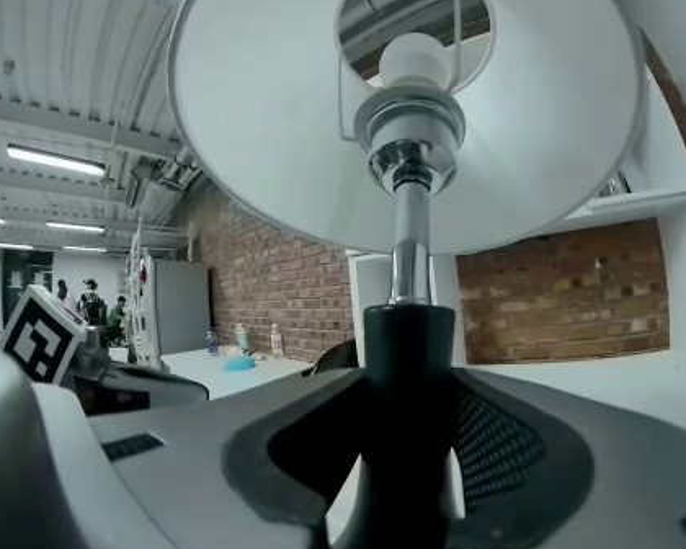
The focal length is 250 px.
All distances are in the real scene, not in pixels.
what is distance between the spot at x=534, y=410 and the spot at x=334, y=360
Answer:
approximately 72.9cm
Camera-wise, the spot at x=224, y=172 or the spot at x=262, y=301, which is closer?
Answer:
the spot at x=224, y=172
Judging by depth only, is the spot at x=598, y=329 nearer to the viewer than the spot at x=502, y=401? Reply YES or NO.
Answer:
NO
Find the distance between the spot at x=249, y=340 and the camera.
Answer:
approximately 187.7cm
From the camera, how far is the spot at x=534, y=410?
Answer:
approximately 5.2cm
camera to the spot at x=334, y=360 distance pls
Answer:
approximately 74.4cm
